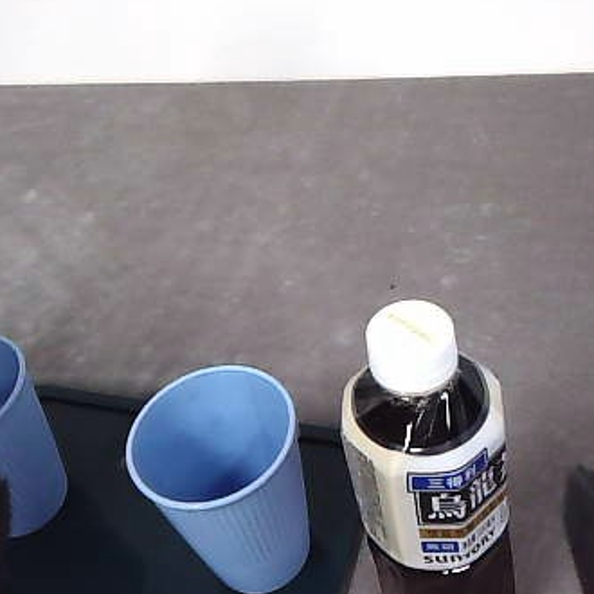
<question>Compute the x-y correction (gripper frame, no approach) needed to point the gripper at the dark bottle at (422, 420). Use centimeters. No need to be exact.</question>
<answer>It's 5 cm to the right and 7 cm down.</answer>
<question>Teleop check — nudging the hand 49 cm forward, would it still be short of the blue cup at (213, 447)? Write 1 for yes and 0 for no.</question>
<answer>0</answer>
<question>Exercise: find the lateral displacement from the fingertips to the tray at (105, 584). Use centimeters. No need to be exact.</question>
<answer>Close to 10 cm to the left.</answer>
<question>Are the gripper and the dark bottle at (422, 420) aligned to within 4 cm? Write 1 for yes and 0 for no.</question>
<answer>0</answer>
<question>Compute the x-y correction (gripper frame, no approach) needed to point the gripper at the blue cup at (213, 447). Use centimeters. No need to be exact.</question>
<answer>The in-plane displacement from the gripper axis to the blue cup at (213, 447) amounts to 4 cm to the left and 16 cm down.</answer>
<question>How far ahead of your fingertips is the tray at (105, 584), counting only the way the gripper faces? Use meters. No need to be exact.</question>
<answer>0.26 m ahead.</answer>
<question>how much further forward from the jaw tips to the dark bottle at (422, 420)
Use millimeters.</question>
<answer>Approx. 145 mm.</answer>
